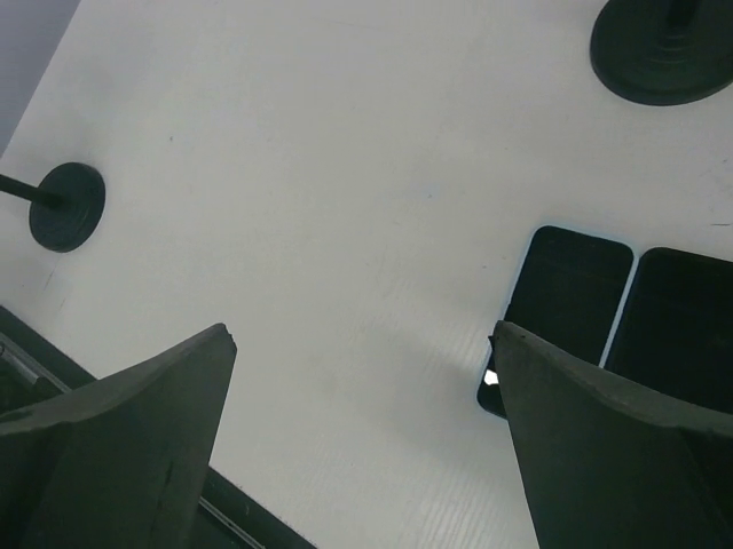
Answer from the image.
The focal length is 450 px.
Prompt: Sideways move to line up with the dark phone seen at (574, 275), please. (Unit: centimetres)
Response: Looks like 15.0 centimetres to the right.

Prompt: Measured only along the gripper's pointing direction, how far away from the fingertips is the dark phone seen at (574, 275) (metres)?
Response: 0.125 metres from the fingertips.

